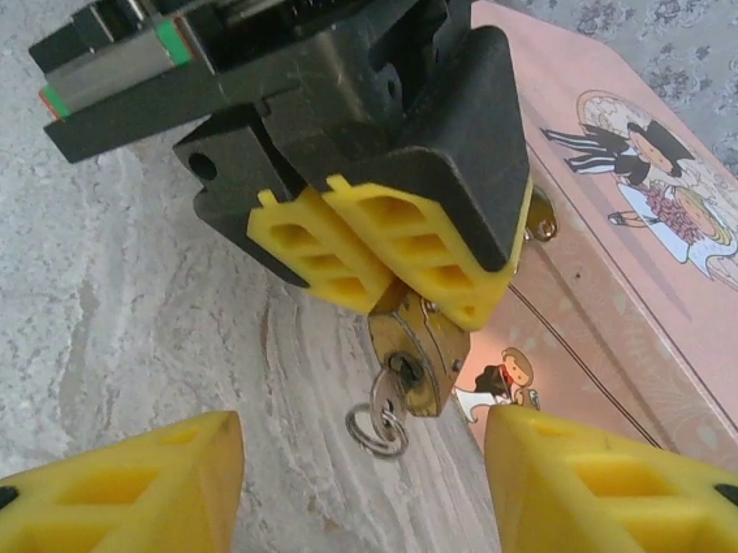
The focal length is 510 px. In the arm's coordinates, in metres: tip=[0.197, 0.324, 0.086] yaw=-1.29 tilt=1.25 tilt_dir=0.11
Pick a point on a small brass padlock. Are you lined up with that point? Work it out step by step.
Small brass padlock: at (421, 358)
Going straight down, the gripper lands at: (249, 529)
Offset right in the picture ≈ 0.015 m
Offset up in the picture ≈ 0.021 m
Picture right, in the arm's axes = (cos(yaw), sin(yaw)) = (cos(-1.29), sin(-1.29)) = (0.277, -0.961)
Picture up, in the arm's axes = (-sin(yaw), cos(yaw)) = (0.961, 0.277)
Move = offset right · picture right + offset up · picture up = 0.015 · (0.277, -0.961) + 0.021 · (0.961, 0.277) = (0.024, -0.009) m
New position = tip + move = (0.197, 0.324) + (0.024, -0.009) = (0.221, 0.315) m
Distance to move = √(0.024² + (-0.009)²) = 0.026 m
Lined up (within 0.02 m)? 0.026 ≥ 0.02, so no
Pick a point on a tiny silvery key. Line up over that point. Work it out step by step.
Tiny silvery key: at (392, 394)
Going straight down, the gripper lands at: (249, 529)
Offset right in the picture ≈ 0.014 m
Offset up in the picture ≈ 0.018 m
Picture right, in the arm's axes = (cos(yaw), sin(yaw)) = (cos(-1.29), sin(-1.29)) = (0.277, -0.961)
Picture up, in the arm's axes = (-sin(yaw), cos(yaw)) = (0.961, 0.277)
Move = offset right · picture right + offset up · picture up = 0.014 · (0.277, -0.961) + 0.018 · (0.961, 0.277) = (0.021, -0.008) m
New position = tip + move = (0.197, 0.324) + (0.021, -0.008) = (0.218, 0.316) m
Distance to move = √(0.021² + (-0.008)²) = 0.022 m
Lined up to begin with (within 0.02 m)? 0.022 ≥ 0.02, so no
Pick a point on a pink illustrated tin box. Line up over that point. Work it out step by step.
Pink illustrated tin box: at (644, 254)
Going straight down, the gripper lands at: (249, 529)
Offset right in the picture ≈ 0.091 m
Offset up in the picture ≈ 0.067 m
Picture right, in the arm's axes = (cos(yaw), sin(yaw)) = (cos(-1.29), sin(-1.29)) = (0.277, -0.961)
Picture up, in the arm's axes = (-sin(yaw), cos(yaw)) = (0.961, 0.277)
Move = offset right · picture right + offset up · picture up = 0.091 · (0.277, -0.961) + 0.067 · (0.961, 0.277) = (0.090, -0.069) m
New position = tip + move = (0.197, 0.324) + (0.090, -0.069) = (0.287, 0.255) m
Distance to move = √(0.090² + (-0.069)²) = 0.113 m
Lined up to begin with (within 0.02 m)? 0.113 ≥ 0.02, so no
